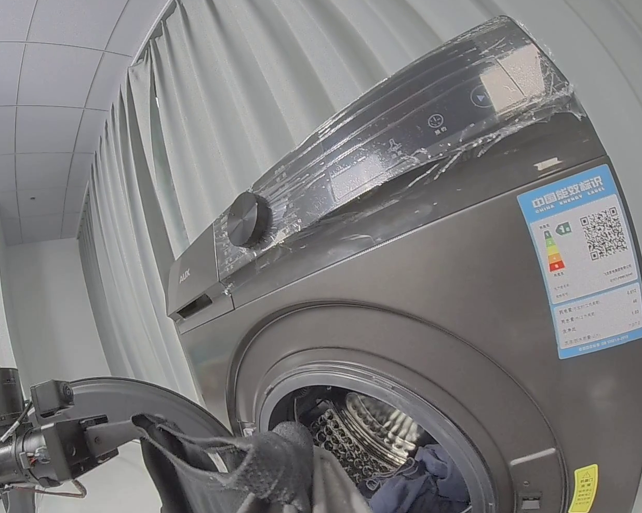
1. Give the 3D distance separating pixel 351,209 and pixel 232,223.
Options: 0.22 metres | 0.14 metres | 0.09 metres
0.14 metres
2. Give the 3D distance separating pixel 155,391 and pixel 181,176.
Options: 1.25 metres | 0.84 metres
1.25 metres
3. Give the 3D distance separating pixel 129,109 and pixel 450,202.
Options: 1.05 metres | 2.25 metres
2.25 metres
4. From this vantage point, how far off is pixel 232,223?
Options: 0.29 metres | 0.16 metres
0.29 metres
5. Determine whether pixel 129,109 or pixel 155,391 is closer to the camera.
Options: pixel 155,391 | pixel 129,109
pixel 155,391
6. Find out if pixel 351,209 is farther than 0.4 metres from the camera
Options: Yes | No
No
